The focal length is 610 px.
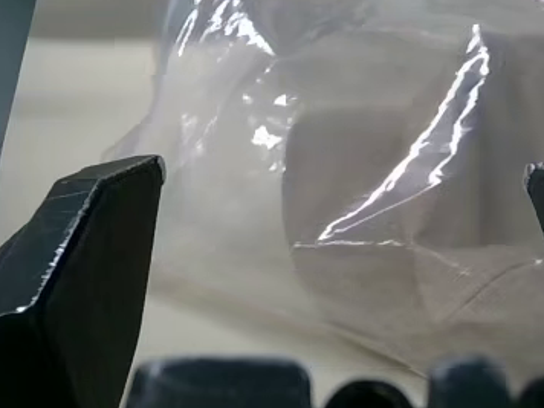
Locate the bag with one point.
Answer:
(433, 164)

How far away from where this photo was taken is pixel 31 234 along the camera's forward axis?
0.219 ft

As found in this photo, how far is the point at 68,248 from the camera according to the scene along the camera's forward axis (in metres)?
0.065

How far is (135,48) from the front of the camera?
1.194 feet

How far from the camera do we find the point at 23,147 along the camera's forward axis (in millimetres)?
319

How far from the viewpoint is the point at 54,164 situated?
31.0cm

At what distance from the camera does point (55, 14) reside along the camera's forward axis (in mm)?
390

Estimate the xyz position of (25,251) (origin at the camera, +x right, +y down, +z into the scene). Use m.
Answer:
(-0.026, 0.005, 0.064)

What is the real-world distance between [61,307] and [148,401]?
0.017 metres

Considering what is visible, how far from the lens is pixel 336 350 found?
0.227 m

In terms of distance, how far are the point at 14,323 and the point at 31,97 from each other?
0.314 m

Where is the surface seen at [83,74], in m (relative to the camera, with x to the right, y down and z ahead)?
(-0.110, -0.077, 0.352)

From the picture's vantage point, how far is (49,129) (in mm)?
326
